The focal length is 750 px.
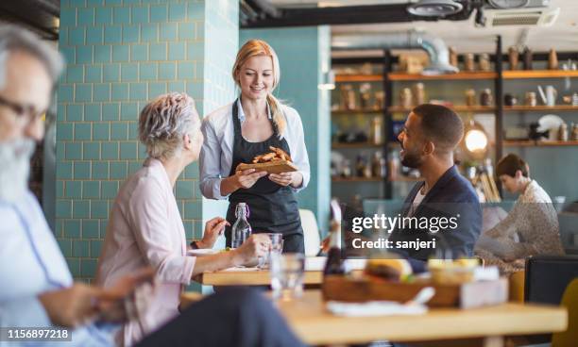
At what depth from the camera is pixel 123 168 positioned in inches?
203

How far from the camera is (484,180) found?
9.52 meters

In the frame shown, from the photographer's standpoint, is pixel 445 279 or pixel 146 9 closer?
pixel 445 279

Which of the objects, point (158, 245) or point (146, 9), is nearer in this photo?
point (158, 245)

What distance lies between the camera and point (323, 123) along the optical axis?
8.65m

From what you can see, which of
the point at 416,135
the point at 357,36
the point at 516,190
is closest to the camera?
the point at 416,135

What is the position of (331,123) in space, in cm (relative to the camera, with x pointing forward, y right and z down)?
(1096, 61, -73)

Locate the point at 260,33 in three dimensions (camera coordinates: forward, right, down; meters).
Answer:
(8.16, -0.31, -1.52)

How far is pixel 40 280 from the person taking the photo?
5.86ft

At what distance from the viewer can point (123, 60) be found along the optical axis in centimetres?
520

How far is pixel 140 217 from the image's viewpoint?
2.55 m

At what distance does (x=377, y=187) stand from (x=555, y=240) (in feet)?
18.6

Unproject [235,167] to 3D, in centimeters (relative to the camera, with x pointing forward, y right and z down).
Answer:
(384, -27, -3)

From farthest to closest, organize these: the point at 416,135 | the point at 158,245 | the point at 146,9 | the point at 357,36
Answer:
1. the point at 357,36
2. the point at 146,9
3. the point at 416,135
4. the point at 158,245

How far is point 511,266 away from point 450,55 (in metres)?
5.68

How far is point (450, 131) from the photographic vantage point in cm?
342

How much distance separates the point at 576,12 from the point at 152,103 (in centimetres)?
719

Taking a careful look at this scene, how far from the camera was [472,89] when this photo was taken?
10.8 meters

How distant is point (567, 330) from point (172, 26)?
3383 millimetres

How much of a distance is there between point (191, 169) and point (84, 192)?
79cm

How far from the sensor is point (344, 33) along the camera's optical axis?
9.64 metres

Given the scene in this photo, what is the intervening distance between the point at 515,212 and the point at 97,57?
316 centimetres

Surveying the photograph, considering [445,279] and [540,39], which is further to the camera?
[540,39]
